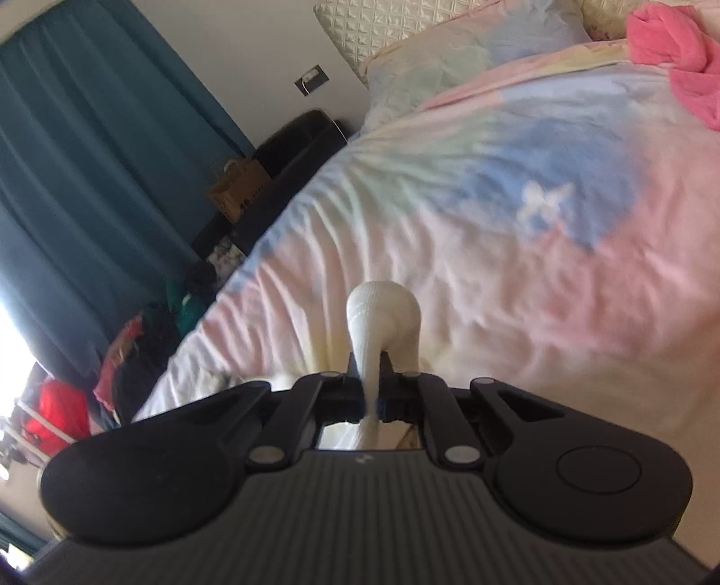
From the camera, how far is the point at [251, 355]?
[A] 67.1 cm
[B] 174.4 cm
[C] 108.2 cm
[D] 41.7 cm
D
From the camera, how far is the point at [268, 108]?
[A] 139.1 cm
[B] 83.8 cm
A
From the camera, how far is the pillows seen at [450, 59]?
[A] 38.0 cm
[B] 63.5 cm
B
From the camera, how far is the point at [465, 260]?
[A] 32.1 cm
[B] 118.4 cm
[C] 227.5 cm
[D] 61.6 cm
A
